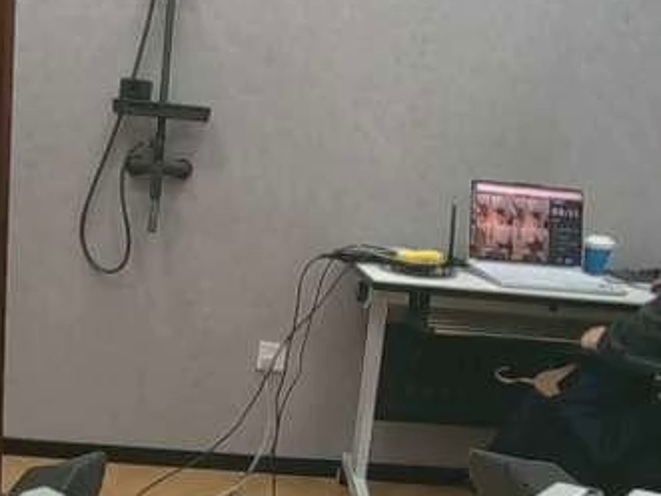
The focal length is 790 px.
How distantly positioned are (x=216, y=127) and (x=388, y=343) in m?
0.802

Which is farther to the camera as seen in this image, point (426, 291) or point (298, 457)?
point (298, 457)

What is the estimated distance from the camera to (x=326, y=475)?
8.199 ft

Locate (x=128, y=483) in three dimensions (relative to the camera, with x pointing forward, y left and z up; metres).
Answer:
(2.265, 0.598, -0.698)

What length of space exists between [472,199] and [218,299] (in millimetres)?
797

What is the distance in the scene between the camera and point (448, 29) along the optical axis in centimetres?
238.7

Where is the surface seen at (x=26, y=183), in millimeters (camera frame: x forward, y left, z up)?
(2222, 880, 189)

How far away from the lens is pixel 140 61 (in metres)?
2.256

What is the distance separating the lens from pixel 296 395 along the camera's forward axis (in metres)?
2.451

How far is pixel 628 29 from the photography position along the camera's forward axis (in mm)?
2469

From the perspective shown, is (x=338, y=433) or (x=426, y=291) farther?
(x=338, y=433)

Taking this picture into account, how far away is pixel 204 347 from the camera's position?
2.397m

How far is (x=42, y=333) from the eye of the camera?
231.4 cm

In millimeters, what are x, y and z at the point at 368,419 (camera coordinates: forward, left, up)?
(2227, -104, -483)

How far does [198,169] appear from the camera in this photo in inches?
91.51

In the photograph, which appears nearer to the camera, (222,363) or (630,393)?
(630,393)

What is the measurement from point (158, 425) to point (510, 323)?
43.94 inches

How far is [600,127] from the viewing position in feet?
8.188

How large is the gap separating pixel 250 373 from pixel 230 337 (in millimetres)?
131

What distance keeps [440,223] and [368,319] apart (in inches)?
16.43

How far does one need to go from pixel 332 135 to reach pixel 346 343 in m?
0.634
